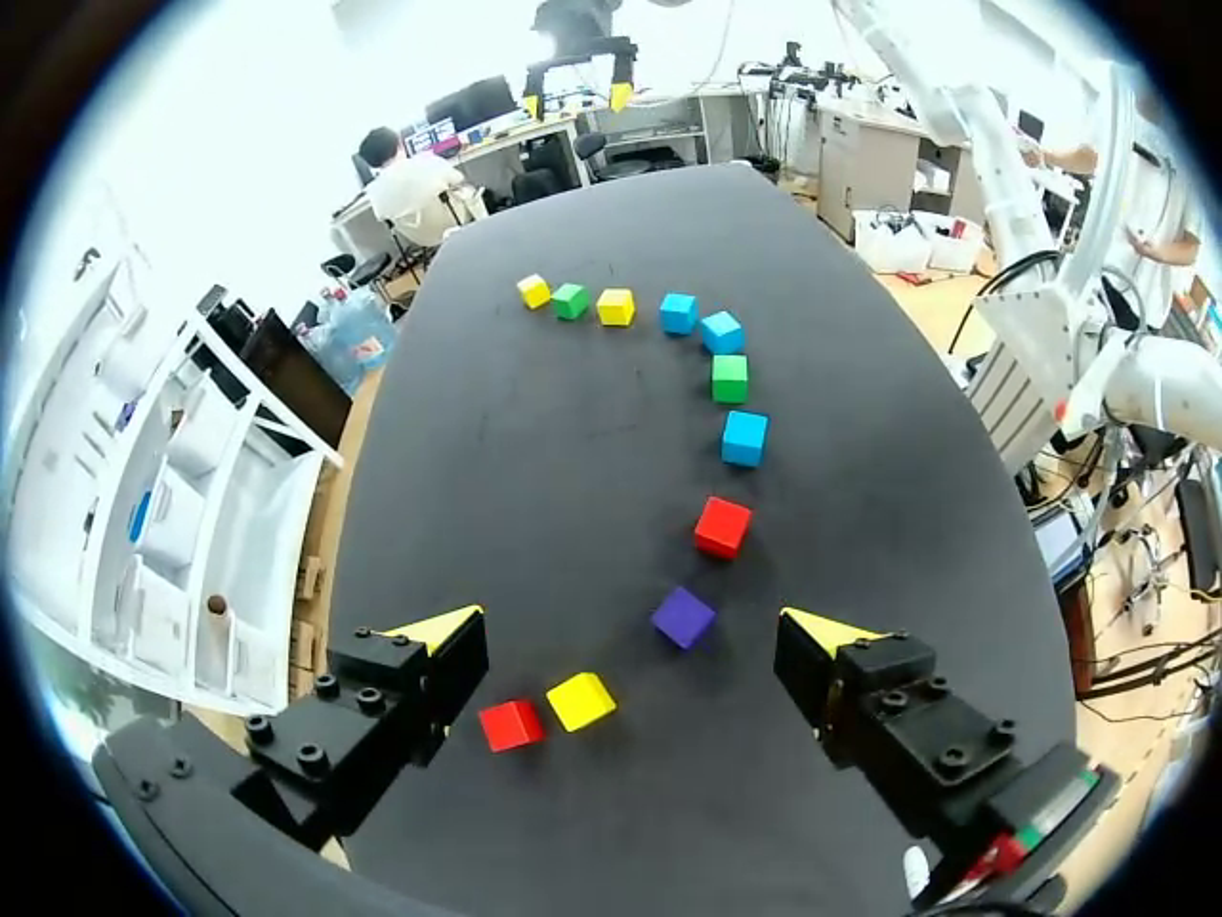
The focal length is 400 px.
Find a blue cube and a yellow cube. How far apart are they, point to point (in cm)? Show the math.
Blue cube: pixel (745, 434), depth ≈ 29.6 cm
Yellow cube: pixel (579, 698), depth ≈ 22.0 cm
Gap in the image plane ≈ 20.6 cm
Depth gap = 29.6 − 22.0 = 7.6 cm
Straight-line distance = √(gap in the image plane² + depth gap²) = √(20.6² + 7.6²) = 22.0 cm
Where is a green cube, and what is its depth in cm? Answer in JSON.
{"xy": [728, 367], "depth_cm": 33.1}
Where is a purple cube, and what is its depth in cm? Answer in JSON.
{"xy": [684, 616], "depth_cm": 23.6}
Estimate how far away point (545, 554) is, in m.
0.31
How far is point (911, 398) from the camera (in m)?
0.32
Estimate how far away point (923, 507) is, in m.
0.26
